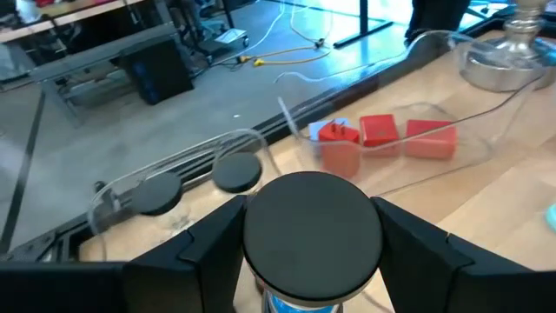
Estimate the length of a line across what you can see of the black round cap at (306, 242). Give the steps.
Real span ≈ 4.3 cm
Opposite edges: (243, 242), (382, 242)
Apparent span = 382 - 243 = 139 px
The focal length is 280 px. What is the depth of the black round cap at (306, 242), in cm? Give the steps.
Depth = focal length × real span / apparent span = 280 × 4.3 / 139 = 8.7 cm
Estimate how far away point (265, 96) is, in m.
2.307
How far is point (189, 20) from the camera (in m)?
3.165
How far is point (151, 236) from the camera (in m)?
0.349
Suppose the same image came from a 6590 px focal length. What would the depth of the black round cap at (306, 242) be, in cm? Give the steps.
Depth = focal length × real span / apparent span = 6590 × 4.3 / 139 = 203.9 cm
